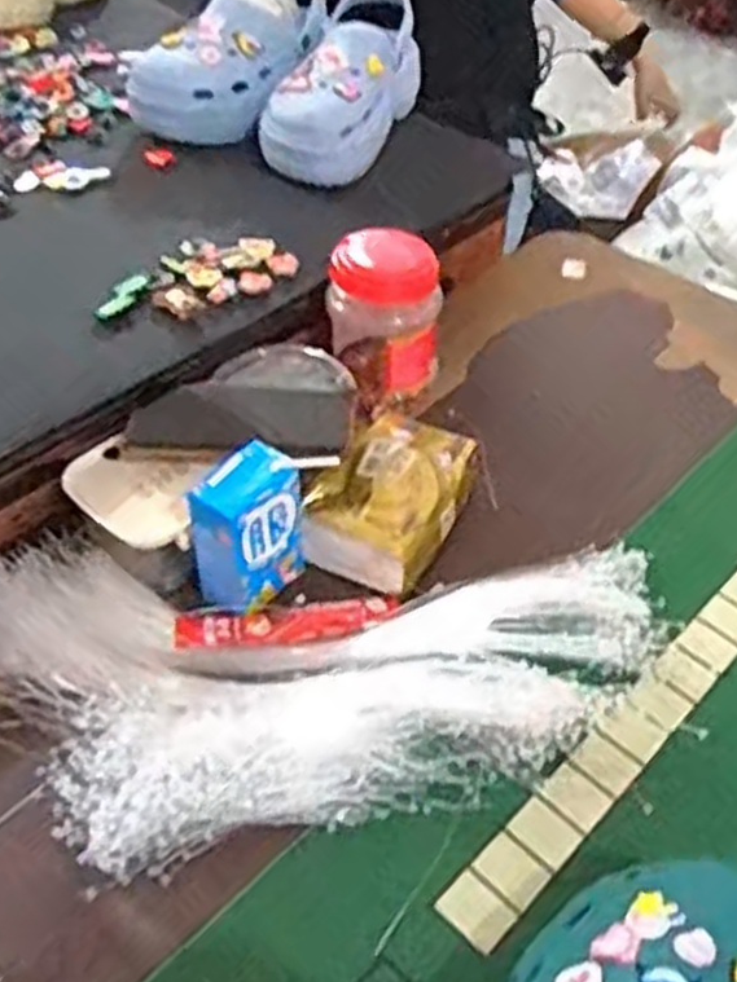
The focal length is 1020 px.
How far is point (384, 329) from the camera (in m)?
0.828
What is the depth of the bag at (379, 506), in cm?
76.3
